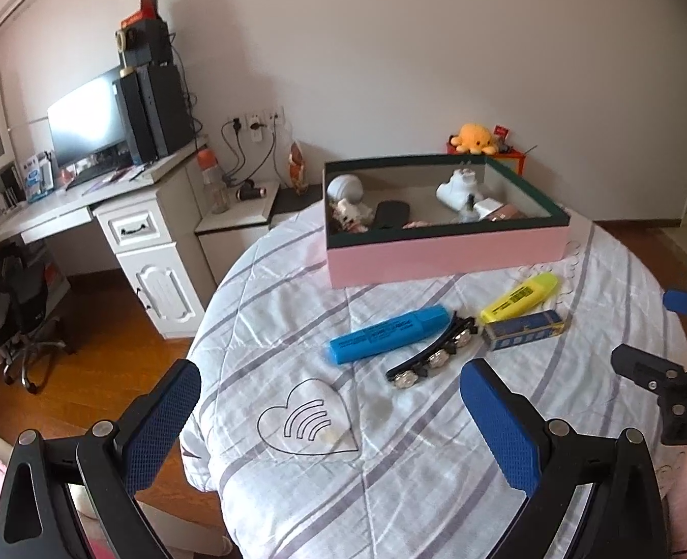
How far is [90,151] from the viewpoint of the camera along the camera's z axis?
102.5 centimetres

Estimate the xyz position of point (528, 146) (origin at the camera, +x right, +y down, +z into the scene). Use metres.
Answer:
(0.978, -0.681, 1.331)

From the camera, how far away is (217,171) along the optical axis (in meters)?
1.088

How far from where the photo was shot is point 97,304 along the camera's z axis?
148.4cm

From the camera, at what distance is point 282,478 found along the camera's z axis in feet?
0.545

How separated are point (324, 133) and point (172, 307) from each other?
98.2 centimetres

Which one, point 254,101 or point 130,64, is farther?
point 254,101

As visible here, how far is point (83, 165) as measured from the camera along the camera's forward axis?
3.795ft

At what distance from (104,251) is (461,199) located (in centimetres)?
203.6

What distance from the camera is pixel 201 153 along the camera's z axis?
3.338ft

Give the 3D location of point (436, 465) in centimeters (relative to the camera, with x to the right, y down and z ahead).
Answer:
(5.9, 11.5, 16.4)

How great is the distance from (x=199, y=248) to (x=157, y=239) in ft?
0.708

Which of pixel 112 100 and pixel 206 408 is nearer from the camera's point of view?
pixel 206 408

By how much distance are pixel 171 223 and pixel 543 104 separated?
1.792m

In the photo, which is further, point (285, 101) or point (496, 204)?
point (285, 101)

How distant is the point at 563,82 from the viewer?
1100mm

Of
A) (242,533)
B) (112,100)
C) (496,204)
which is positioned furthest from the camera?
(112,100)

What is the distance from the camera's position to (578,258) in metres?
0.311

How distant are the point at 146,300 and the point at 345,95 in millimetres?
1197

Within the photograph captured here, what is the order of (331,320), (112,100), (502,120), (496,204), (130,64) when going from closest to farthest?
(331,320) < (496,204) < (130,64) < (112,100) < (502,120)

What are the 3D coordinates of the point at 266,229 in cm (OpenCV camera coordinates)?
(-27.9, -18.2, 111.1)

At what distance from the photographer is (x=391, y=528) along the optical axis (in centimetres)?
13.5

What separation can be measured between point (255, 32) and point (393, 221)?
119.6cm
